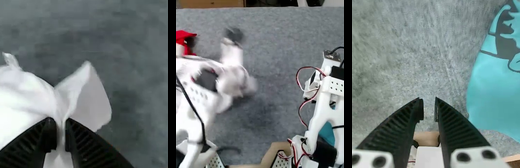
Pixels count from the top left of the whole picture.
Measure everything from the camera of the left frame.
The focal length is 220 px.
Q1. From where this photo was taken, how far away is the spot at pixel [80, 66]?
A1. 273 mm

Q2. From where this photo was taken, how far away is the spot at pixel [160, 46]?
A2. 285 mm

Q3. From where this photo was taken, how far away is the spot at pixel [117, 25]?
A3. 282 mm

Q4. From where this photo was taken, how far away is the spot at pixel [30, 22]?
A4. 270 mm

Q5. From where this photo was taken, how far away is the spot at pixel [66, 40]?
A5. 273 mm

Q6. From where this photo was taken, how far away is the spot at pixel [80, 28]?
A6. 277 mm

